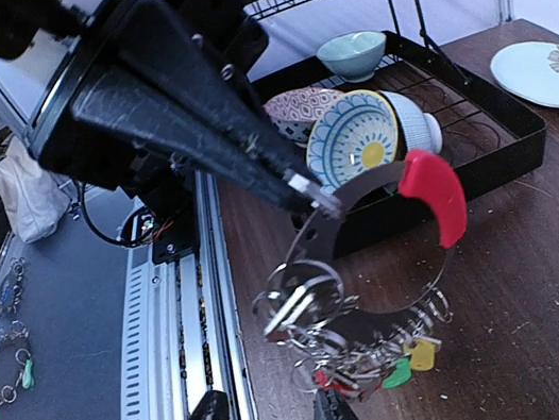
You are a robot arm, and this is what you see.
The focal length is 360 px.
[request] Check which of pixel (204, 213) and pixel (202, 290) is farther from the camera.
[reply] Pixel (204, 213).
[request] Which is nearest the camera out of pixel (544, 9) and pixel (359, 153)?
[reply] Pixel (359, 153).
[request] What is the distance between the camera and pixel (509, 85)? Round it.
[reply] 42 cm.
[request] is pixel (505, 390) closer than 10 cm to the camera
[reply] Nope.
[request] depth from camera for pixel (7, 116)
Round it.
[reply] 53 cm.
